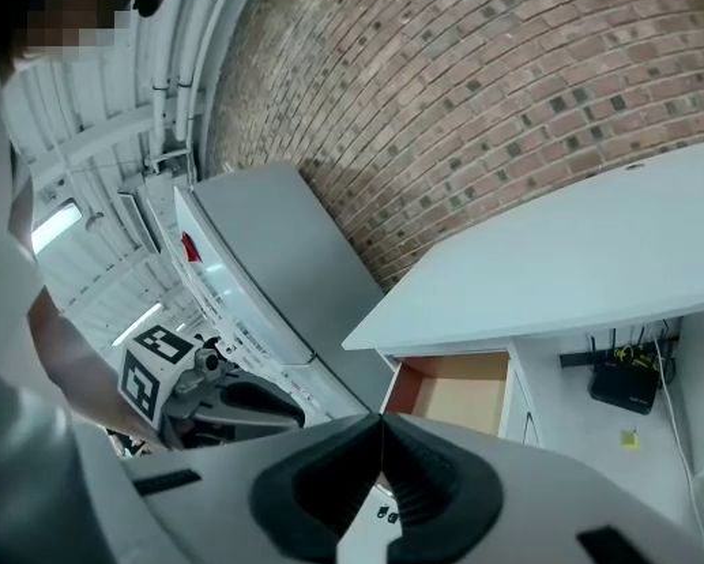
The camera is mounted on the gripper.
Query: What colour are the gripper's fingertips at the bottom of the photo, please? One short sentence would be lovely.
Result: The gripper's fingertips are black.
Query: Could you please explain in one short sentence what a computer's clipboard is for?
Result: A clipboard temporarily holds copied or cut data so that it can be pasted elsewhere.
Query: Please determine how far apart point (557, 323) and the drawer at pixel (455, 386) are. Answer in millimetres. Reply in plain English.
Result: Around 371 mm, point to point.
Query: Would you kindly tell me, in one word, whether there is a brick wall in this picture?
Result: Yes
Query: What depth would a depth sensor at the camera report for the drawer at pixel (455, 386), in millimetres? Reply in plain English.
Result: Around 428 mm.
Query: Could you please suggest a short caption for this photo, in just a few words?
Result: Gripper's view of a workspace
Query: depth of point (494, 209)
Answer in millimetres. Reply in plain English.
Result: About 604 mm.
